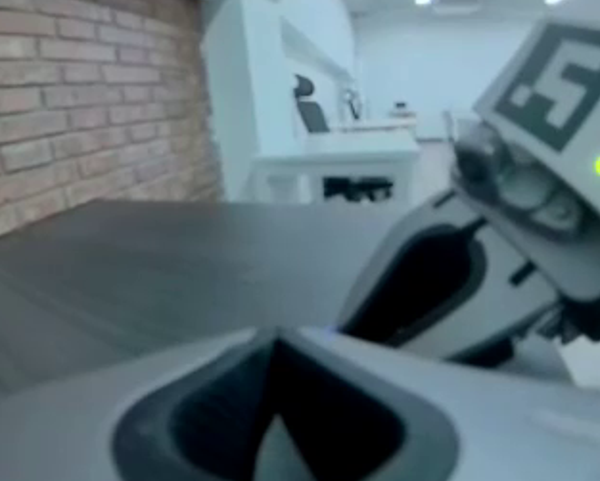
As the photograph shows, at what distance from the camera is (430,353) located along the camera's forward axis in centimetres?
11.5

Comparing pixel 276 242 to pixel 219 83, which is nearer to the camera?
pixel 276 242

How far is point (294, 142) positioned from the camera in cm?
135.4

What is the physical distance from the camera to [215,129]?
1.140 m

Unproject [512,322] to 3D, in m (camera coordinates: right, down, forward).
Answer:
(0.079, 0.033, 0.099)

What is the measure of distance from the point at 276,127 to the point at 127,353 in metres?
1.186

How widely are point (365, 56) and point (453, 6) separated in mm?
1901

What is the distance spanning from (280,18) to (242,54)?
674mm

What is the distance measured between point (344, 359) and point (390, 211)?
0.370 metres

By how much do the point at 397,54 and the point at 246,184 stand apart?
500.7 cm

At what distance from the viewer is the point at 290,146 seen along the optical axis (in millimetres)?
1230

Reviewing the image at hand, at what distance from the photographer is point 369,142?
1.043 metres

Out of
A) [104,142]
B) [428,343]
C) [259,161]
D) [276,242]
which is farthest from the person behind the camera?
[259,161]

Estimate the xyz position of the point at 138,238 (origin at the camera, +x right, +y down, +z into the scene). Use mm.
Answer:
(-239, 3, 400)

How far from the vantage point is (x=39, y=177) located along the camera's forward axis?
1.580ft

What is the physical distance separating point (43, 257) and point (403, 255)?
0.468 meters

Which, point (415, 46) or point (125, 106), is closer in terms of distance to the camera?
point (125, 106)

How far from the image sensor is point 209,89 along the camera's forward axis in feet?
3.504

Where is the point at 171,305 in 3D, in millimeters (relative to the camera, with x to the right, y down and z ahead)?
(-116, 63, 256)

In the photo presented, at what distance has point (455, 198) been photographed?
15.6 centimetres

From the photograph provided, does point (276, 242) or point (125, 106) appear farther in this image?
point (125, 106)

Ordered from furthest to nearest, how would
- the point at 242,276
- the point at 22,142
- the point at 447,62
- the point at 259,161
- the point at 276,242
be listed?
the point at 447,62, the point at 259,161, the point at 22,142, the point at 276,242, the point at 242,276

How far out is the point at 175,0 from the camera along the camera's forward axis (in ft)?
2.549
